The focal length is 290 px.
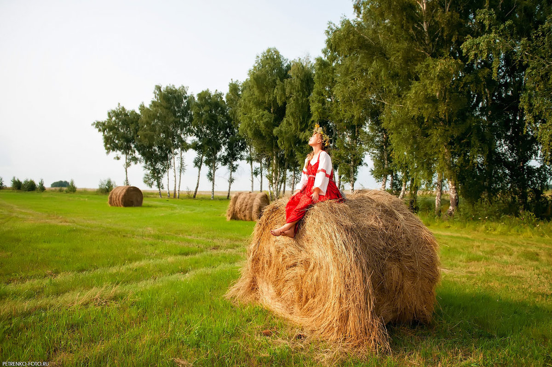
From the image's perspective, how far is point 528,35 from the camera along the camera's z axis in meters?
15.0

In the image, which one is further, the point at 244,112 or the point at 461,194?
the point at 244,112

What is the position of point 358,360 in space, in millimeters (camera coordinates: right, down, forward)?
(850, 1833, 3053)

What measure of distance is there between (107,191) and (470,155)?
43.1 meters

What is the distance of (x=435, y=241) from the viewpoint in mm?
4172

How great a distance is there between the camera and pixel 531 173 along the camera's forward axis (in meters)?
15.5

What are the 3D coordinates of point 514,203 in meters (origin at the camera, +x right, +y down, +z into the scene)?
(12.13, 1.03, 15.02)

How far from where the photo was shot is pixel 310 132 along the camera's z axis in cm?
2580

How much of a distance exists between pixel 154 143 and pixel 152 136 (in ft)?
5.04

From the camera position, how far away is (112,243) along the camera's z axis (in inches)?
324

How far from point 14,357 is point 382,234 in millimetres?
4166

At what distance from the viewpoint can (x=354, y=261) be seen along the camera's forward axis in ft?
11.2

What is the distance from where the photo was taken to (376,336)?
3254 millimetres

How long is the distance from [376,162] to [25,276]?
20658 mm

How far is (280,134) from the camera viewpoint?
27.9 meters

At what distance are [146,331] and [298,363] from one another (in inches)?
68.5

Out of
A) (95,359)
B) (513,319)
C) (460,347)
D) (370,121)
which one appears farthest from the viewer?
(370,121)

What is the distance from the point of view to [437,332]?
382 cm

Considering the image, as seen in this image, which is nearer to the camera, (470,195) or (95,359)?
(95,359)

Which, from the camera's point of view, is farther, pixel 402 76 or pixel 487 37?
pixel 402 76

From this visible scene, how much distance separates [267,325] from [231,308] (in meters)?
0.69

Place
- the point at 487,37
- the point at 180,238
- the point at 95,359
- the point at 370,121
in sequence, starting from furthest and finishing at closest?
the point at 370,121 → the point at 487,37 → the point at 180,238 → the point at 95,359

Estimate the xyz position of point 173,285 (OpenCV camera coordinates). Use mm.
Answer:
(-1748, 1736, 5035)
